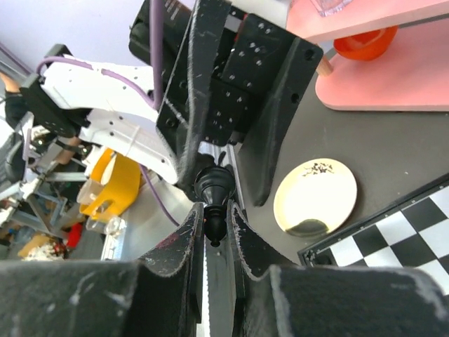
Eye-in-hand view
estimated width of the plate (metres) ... 0.148
